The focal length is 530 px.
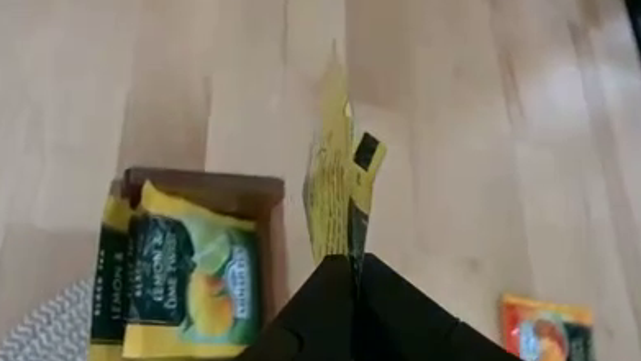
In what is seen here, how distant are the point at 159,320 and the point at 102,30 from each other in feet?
0.661

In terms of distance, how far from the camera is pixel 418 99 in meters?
0.394

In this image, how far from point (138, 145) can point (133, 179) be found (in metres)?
0.091

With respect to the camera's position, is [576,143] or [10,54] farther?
[576,143]

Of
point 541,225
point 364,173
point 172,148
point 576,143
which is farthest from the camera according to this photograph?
point 576,143

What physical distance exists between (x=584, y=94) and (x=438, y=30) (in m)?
0.155

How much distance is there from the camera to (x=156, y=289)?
0.614ft

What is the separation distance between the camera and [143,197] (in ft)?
0.675

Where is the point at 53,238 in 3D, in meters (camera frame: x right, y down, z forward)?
(-0.134, 0.029, 0.260)

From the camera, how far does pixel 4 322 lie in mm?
238

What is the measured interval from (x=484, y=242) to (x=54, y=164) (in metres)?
0.276

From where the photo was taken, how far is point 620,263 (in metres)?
0.421

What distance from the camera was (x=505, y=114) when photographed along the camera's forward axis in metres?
0.428

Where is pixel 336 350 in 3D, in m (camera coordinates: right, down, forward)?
(0.002, 0.021, 0.065)

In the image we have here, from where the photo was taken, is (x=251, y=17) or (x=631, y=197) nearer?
(x=251, y=17)

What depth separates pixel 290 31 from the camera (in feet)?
1.210

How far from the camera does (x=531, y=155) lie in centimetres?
42.3
